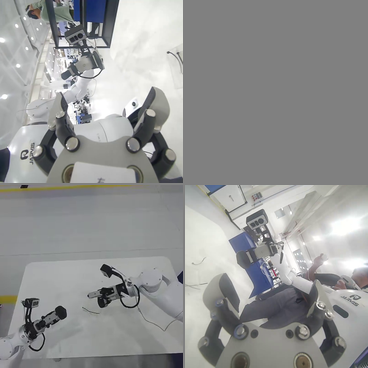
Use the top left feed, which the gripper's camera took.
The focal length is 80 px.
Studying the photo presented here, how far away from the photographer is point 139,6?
0.249 metres

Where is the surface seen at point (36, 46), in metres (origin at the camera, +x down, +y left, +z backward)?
(-2.994, 3.676, -5.431)

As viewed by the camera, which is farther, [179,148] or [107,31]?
[107,31]

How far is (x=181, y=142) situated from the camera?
0.630 feet

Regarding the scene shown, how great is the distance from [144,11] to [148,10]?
0.021 m

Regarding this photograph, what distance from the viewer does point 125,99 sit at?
1551 mm

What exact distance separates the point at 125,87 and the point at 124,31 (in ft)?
4.042

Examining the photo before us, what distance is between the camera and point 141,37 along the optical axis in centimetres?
27.5

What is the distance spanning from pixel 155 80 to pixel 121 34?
0.972 feet

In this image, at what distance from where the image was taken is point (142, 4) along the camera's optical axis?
0.770 ft

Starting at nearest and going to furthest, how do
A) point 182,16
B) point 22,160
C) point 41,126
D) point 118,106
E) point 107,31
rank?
point 182,16 → point 22,160 → point 41,126 → point 107,31 → point 118,106

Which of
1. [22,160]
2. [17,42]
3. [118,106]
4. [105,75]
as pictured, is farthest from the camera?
[17,42]

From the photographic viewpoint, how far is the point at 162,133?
0.831ft

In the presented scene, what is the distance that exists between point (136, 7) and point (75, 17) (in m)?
1.115

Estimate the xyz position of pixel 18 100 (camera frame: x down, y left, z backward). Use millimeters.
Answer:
(405, 3245, -3799)

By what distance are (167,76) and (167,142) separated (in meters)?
0.218

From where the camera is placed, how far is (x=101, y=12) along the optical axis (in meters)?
0.951

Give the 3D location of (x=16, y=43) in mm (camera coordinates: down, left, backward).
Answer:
(-2437, 3827, -4047)

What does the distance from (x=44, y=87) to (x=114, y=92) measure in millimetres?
4361

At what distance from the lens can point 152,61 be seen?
24.9cm

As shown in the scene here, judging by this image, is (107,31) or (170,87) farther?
(107,31)

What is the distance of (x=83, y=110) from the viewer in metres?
5.174
